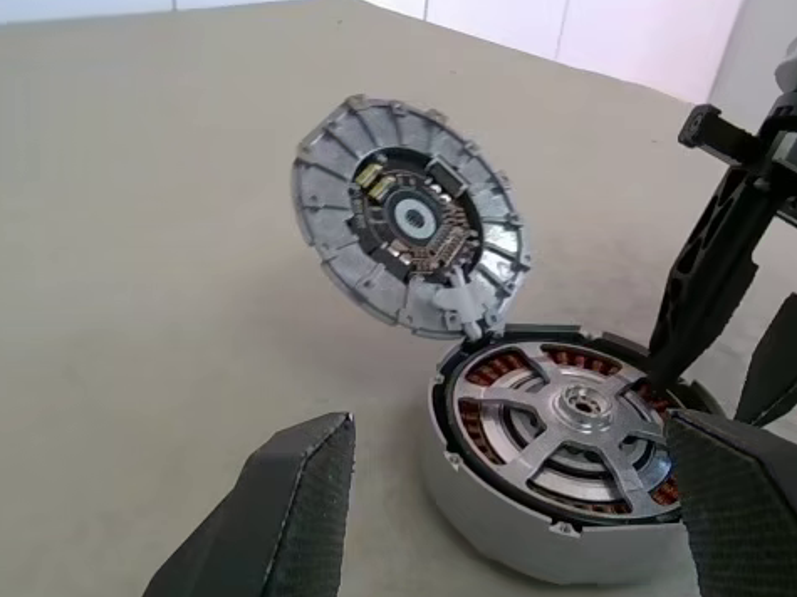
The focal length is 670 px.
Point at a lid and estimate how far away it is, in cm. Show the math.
Pixel: (408, 218)
Endpoints: (317, 126), (506, 315)
Size in the image = √((506 - 317)² + (315 - 126)²) = 267 px
Physical size ≈ 9.0 cm
Depth = focal length × physical size / size in the image = 670 × 9.0 / 267 = 22.6 cm
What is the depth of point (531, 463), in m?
0.19
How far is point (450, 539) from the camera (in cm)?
20.9
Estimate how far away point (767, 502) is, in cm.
7.2
